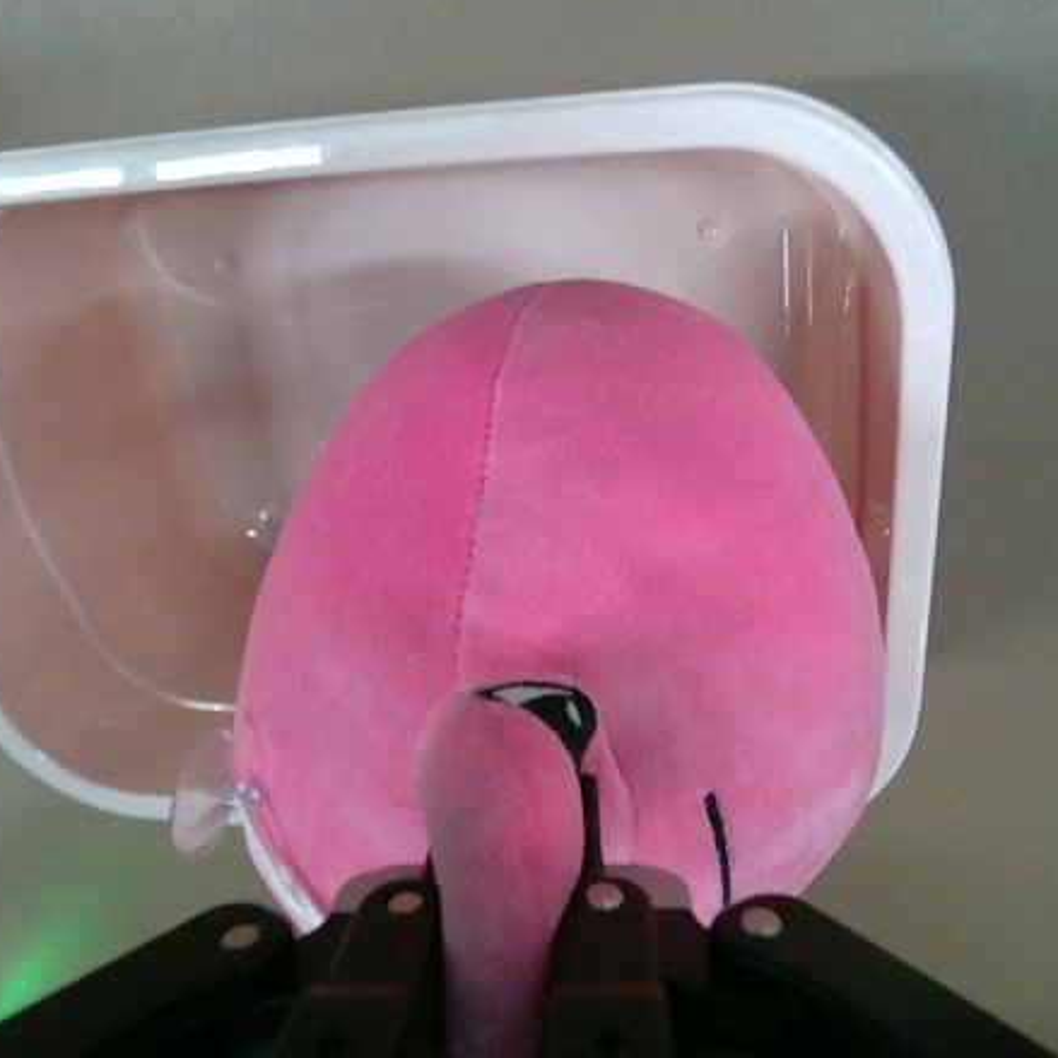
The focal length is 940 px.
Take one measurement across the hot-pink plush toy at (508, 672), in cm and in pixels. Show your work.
Real size ~ 13.5 cm
Opposite edges: (250, 830), (833, 476)
Size in pixels = sqrt((833 - 250)**2 + (830 - 476)**2) = 682 px
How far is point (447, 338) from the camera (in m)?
0.207
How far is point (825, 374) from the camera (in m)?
0.376
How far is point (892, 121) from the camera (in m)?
0.336
